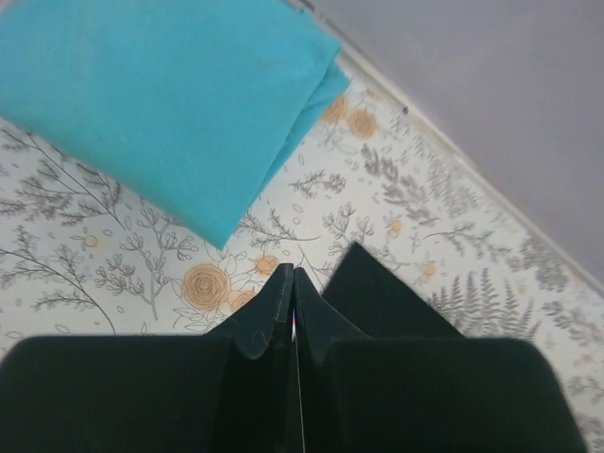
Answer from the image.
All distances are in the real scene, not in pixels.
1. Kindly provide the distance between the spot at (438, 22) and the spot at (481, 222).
approximately 0.208 m
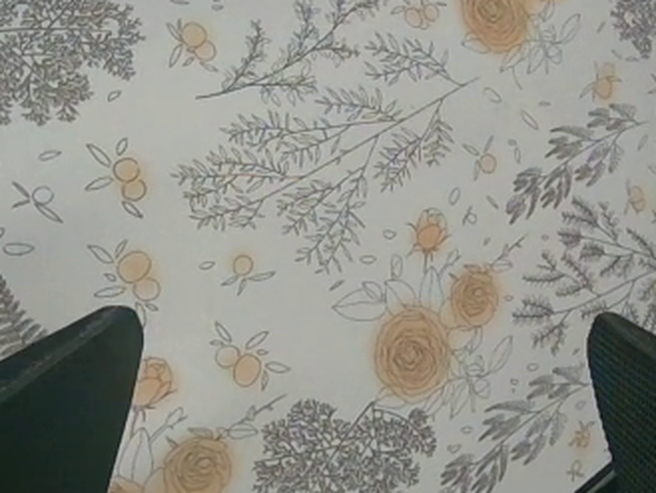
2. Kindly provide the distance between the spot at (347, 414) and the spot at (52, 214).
approximately 0.144 m
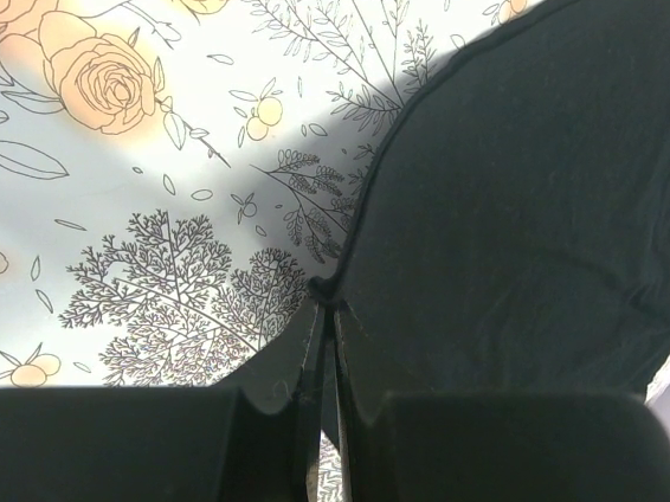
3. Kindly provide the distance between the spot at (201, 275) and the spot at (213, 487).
approximately 0.140 m
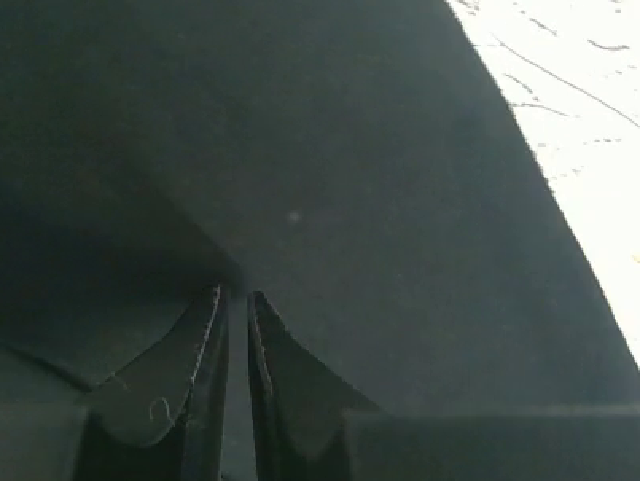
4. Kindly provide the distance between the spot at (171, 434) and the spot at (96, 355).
approximately 0.084 m
